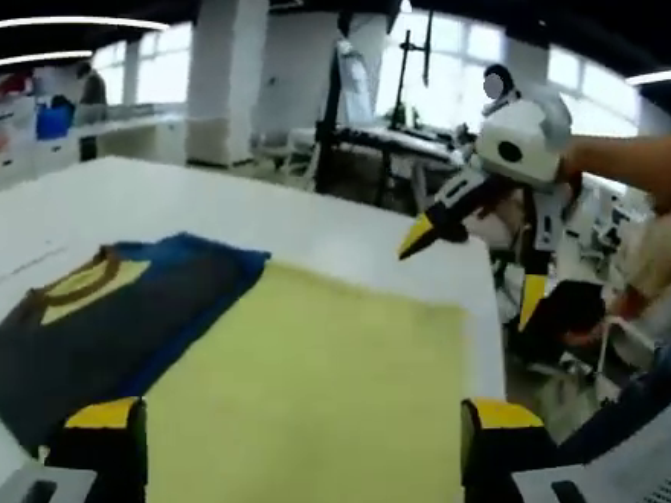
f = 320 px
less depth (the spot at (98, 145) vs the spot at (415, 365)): the spot at (415, 365)
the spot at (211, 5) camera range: 10.4 feet
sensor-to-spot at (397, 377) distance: 0.8 feet
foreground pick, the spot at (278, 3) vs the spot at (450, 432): the spot at (450, 432)
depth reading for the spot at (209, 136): 11.9 feet
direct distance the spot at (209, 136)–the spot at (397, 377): 13.2 feet
